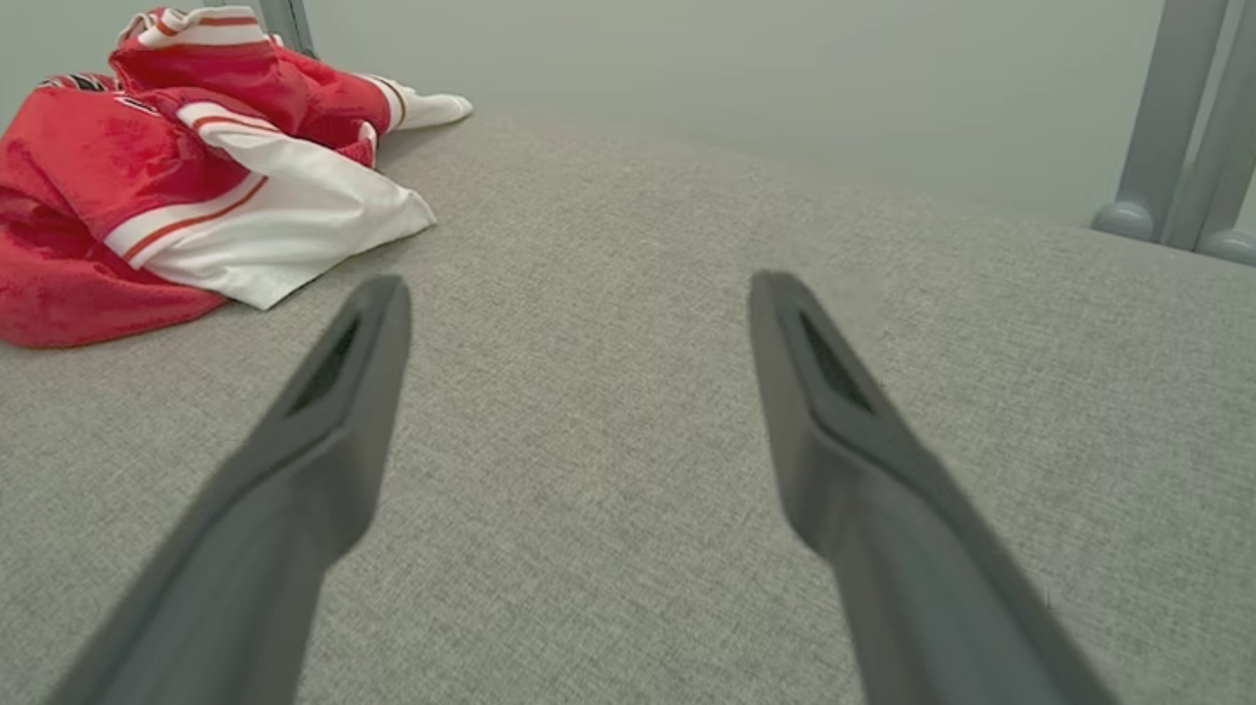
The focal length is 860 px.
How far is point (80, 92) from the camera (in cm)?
38.9
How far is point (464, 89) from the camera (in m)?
1.031
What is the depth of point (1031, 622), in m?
0.064
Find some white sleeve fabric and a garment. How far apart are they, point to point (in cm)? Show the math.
White sleeve fabric: at (318, 210), depth ~ 36.4 cm
Garment: at (172, 188), depth ~ 36.8 cm
Offset in the image plane ~ 6.5 cm
Depth offset = 36.8 - 36.4 = 0.4 cm
Straight-line distance = sqrt(offset in the image plane**2 + depth offset**2) = sqrt(6.5**2 + 0.4**2) = 6.5 cm
